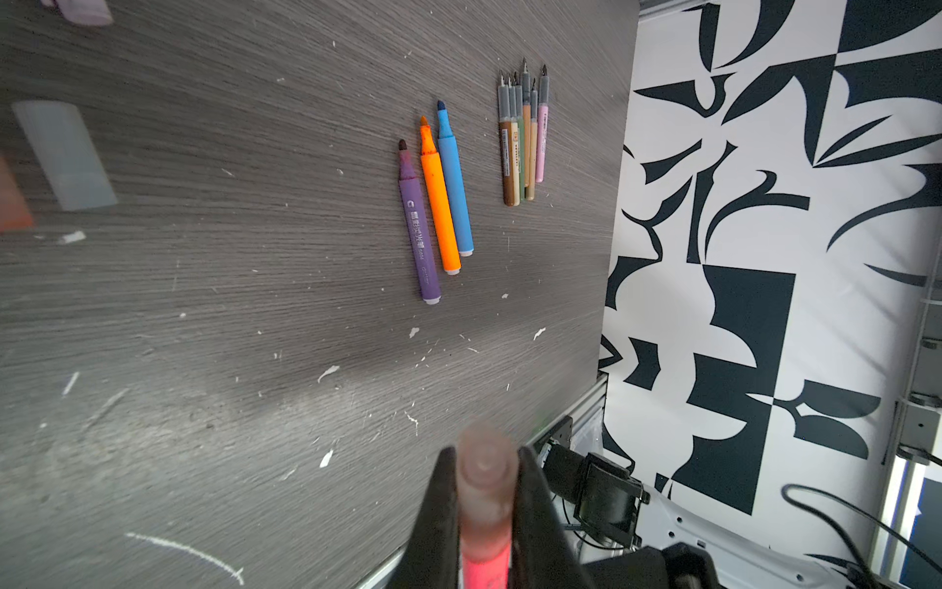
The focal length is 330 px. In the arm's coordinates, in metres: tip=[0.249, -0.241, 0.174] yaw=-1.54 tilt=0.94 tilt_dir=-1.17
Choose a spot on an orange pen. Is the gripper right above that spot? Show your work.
Orange pen: pixel (430, 154)
Going straight down, the gripper lands at: (259, 343)
Offset right in the image ≈ 0.125 m
Offset up in the image ≈ 0.114 m
Image right, in the arm's axes = (cos(yaw), sin(yaw)) = (cos(-1.54), sin(-1.54)) = (0.031, -1.000)
Image up, in the arm's axes = (-sin(yaw), cos(yaw)) = (1.000, 0.031)
Move = offset right × image right + offset up × image up = 0.125 × (0.031, -1.000) + 0.114 × (1.000, 0.031) = (0.118, -0.121) m
Target = tip + move = (0.249, -0.241) + (0.118, -0.121) = (0.367, -0.362) m
Distance to move = √(0.118² + (-0.121)²) = 0.169 m
Lined up (within 0.02 m)? 0.169 ≥ 0.02, so no
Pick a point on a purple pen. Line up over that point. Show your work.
Purple pen: pixel (410, 191)
Going straight down, the gripper lands at: (259, 343)
Offset right in the image ≈ 0.104 m
Offset up in the image ≈ 0.087 m
Image right, in the arm's axes = (cos(yaw), sin(yaw)) = (cos(-1.54), sin(-1.54)) = (0.031, -1.000)
Image up, in the arm's axes = (-sin(yaw), cos(yaw)) = (1.000, 0.031)
Move = offset right × image right + offset up × image up = 0.104 × (0.031, -1.000) + 0.087 × (1.000, 0.031) = (0.090, -0.101) m
Target = tip + move = (0.249, -0.241) + (0.090, -0.101) = (0.339, -0.342) m
Distance to move = √(0.090² + (-0.101)²) = 0.135 m
Lined up before moving (within 0.02 m)? 0.135 ≥ 0.02, so no
